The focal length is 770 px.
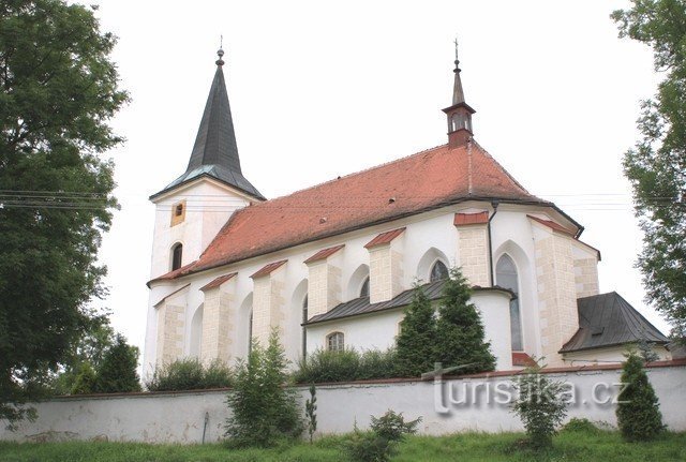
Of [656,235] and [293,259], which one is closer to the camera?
[656,235]

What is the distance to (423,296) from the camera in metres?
18.5

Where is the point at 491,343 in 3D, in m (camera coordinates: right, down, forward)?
(3.76, 2.85, 19.42)

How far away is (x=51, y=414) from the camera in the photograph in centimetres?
2003

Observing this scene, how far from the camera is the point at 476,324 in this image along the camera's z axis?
57.8 ft

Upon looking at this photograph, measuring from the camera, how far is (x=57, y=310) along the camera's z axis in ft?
58.5

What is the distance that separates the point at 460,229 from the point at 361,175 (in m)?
8.30

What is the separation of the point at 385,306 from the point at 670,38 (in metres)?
10.4

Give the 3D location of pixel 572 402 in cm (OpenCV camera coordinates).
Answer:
(420, 313, 1399)

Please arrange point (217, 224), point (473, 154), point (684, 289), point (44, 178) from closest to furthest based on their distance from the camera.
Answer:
1. point (684, 289)
2. point (44, 178)
3. point (473, 154)
4. point (217, 224)

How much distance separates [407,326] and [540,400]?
217 inches

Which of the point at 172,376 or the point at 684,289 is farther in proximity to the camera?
the point at 172,376

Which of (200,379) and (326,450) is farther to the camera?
(200,379)

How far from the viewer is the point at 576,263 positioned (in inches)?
985

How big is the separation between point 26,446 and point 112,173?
7.28m

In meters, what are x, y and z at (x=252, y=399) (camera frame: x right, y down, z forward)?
(-1.90, 3.52, 16.03)

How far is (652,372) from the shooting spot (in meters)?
13.5

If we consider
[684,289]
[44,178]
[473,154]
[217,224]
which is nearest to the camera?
[684,289]

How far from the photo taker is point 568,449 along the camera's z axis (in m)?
12.5

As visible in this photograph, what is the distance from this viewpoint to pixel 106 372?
22.8m

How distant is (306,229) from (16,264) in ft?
45.0

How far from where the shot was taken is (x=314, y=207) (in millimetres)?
29953

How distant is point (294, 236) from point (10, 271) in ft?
44.1
